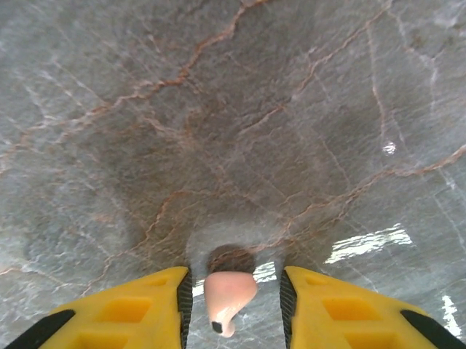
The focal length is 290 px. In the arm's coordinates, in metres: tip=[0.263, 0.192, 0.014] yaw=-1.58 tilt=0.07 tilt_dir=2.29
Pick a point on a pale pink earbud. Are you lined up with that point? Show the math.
Pale pink earbud: pixel (228, 290)
Where the gripper would land: (237, 279)
Gap right in the image ≈ -0.003 m
Gap up in the image ≈ 0.003 m
Image right, in the arm's axes = (cos(yaw), sin(yaw)) = (cos(-1.58), sin(-1.58)) = (-0.009, -1.000)
Image up, in the arm's axes = (-sin(yaw), cos(yaw)) = (1.000, -0.009)
Move = gap right × image right + gap up × image up = -0.003 × (-0.009, -1.000) + 0.003 × (1.000, -0.009) = (0.003, 0.003) m
Goal = tip + move = (0.263, 0.192) + (0.003, 0.003) = (0.266, 0.195) m
Distance to move = √(0.003² + 0.003²) = 0.004 m
Lined up (within 0.02 m)? 0.004 < 0.02, so yes
